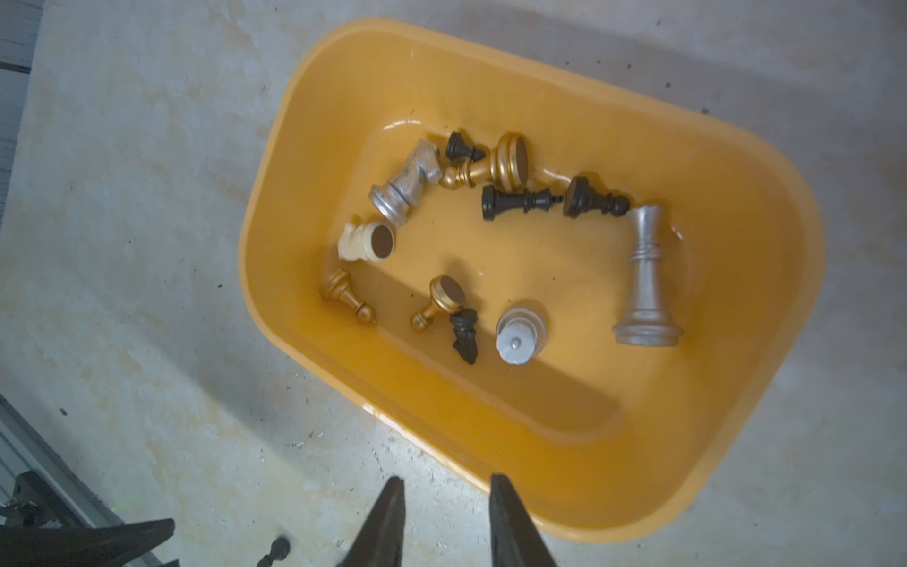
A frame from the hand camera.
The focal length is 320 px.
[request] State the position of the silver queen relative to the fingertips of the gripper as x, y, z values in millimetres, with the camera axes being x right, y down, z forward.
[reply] (100, -60, 67)
